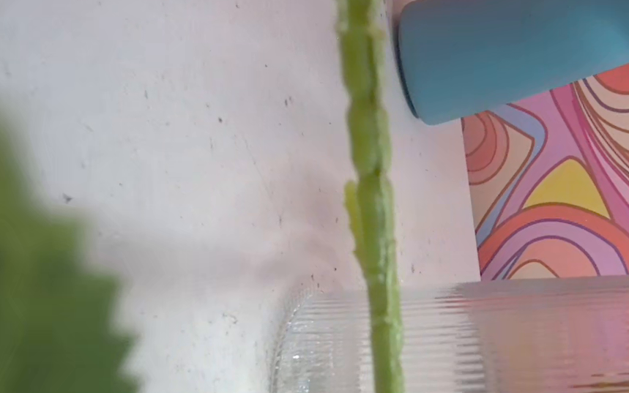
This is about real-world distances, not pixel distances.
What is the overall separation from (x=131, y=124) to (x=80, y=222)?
32mm

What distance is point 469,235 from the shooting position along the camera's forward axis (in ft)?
1.96

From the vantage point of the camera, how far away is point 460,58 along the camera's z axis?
39.3cm

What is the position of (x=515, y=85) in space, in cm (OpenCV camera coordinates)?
(16.6, -8.4, 39.4)

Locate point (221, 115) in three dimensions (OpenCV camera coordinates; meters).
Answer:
(-0.031, -0.025, 0.185)

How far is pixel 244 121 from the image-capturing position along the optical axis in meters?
0.20

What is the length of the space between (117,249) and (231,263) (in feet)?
0.16

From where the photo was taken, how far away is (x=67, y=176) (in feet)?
0.41

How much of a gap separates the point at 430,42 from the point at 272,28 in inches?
8.11

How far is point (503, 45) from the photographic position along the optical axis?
0.38 metres

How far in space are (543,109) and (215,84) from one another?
62.0cm

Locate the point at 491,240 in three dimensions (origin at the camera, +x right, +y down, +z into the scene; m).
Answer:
(0.267, 0.062, 0.699)

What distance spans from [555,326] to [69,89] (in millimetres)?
160

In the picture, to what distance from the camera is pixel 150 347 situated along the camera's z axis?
13.9 centimetres

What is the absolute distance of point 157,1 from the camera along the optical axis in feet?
0.55

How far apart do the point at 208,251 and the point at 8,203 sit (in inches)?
2.45

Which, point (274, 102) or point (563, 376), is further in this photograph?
point (274, 102)

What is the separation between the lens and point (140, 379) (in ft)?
0.44

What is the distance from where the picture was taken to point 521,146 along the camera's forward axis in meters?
0.69
